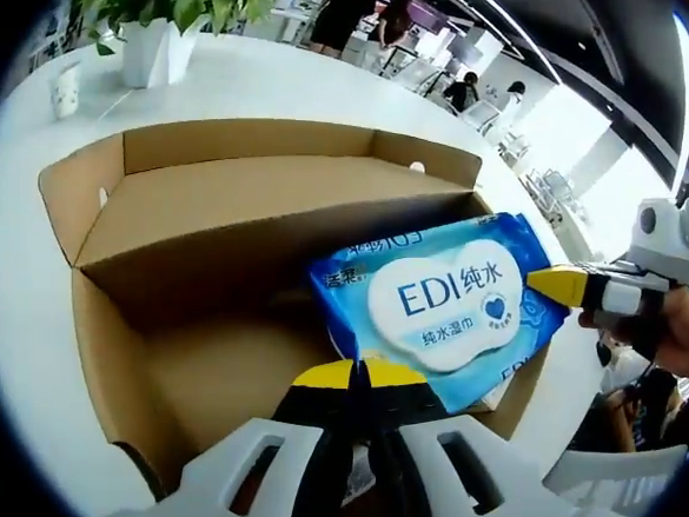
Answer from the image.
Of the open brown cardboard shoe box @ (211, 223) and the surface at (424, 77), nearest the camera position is the open brown cardboard shoe box @ (211, 223).
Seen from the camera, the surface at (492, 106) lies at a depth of 213.5 centimetres.
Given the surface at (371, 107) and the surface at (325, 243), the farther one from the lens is the surface at (371, 107).
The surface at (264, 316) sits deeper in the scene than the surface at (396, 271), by 2.5 centimetres.
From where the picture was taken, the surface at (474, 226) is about 15.3 centimetres away.
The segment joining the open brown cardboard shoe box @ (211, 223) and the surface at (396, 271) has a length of 10.1 centimetres.
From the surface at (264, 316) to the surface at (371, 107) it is 50.9 centimetres.
